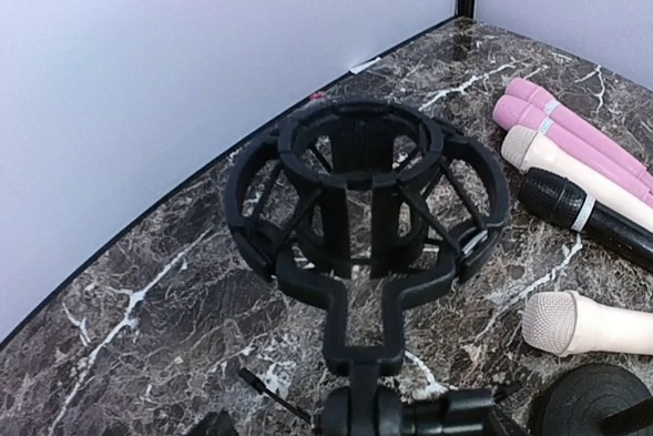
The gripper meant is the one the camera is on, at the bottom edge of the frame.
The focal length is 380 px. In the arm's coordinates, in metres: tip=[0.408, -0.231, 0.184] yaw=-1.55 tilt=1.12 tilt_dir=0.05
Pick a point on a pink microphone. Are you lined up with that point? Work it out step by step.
Pink microphone: pixel (526, 90)
Where the gripper would land if lowered vertically: (354, 431)
Offset right in the picture ≈ 0.212 m
Offset up in the picture ≈ 0.376 m
Picture right, in the arm's axes = (cos(yaw), sin(yaw)) = (cos(-1.55), sin(-1.55)) = (0.021, -1.000)
Picture up, in the arm's axes = (-sin(yaw), cos(yaw)) = (1.000, 0.021)
Move = offset right × picture right + offset up × picture up = 0.212 × (0.021, -1.000) + 0.376 × (1.000, 0.021) = (0.380, -0.204) m
Goal = tip + move = (0.408, -0.231) + (0.380, -0.204) = (0.788, -0.435) m
Length of the move = √(0.380² + (-0.204)²) = 0.431 m
Lined up (within 0.02 m)? 0.431 ≥ 0.02, so no
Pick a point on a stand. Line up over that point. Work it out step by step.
Stand: pixel (597, 417)
Where the gripper would land if lowered vertically: (354, 431)
Offset right in the picture ≈ 0.160 m
Offset up in the picture ≈ 0.012 m
Picture right, in the arm's axes = (cos(yaw), sin(yaw)) = (cos(-1.55), sin(-1.55)) = (0.021, -1.000)
Picture up, in the arm's axes = (-sin(yaw), cos(yaw)) = (1.000, 0.021)
Move = offset right × picture right + offset up × picture up = 0.160 × (0.021, -1.000) + 0.012 × (1.000, 0.021) = (0.015, -0.160) m
Goal = tip + move = (0.408, -0.231) + (0.015, -0.160) = (0.423, -0.391) m
Length of the move = √(0.015² + (-0.160)²) = 0.161 m
Lined up already (within 0.02 m)? 0.161 ≥ 0.02, so no
